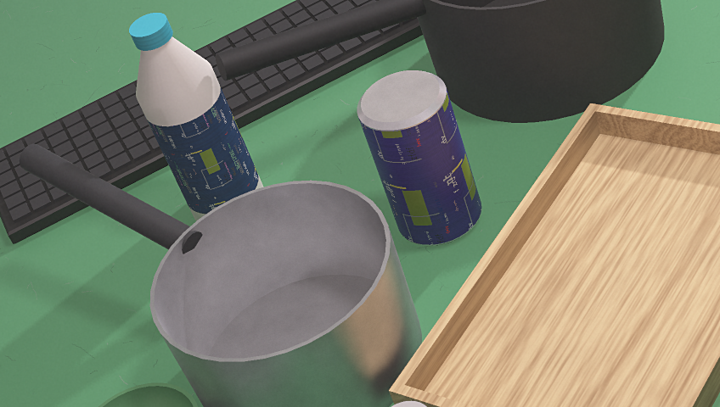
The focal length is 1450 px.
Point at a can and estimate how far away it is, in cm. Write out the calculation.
Position in the image: (420, 157)
Opposite edges: (392, 73), (448, 242)
Span in the image = √((448 - 392)² + (242 - 73)²) = 178 px
Physical span ≈ 13.3 cm
Depth = focal length · physical span / span in the image = 1450 · 13.3 / 178 = 108.3 cm
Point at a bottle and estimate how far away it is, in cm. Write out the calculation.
Position in the image: (190, 119)
Opposite edges: (150, 127), (222, 93)
Span in the image = √((222 - 150)² + (127 - 93)²) = 80 px
Physical span ≈ 6.1 cm
Depth = focal length · physical span / span in the image = 1450 · 6.1 / 80 = 110.6 cm
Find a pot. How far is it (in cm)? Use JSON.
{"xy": [270, 291], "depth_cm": 109.5}
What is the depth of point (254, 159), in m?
1.230
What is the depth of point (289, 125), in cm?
125.3
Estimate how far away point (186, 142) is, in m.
1.118
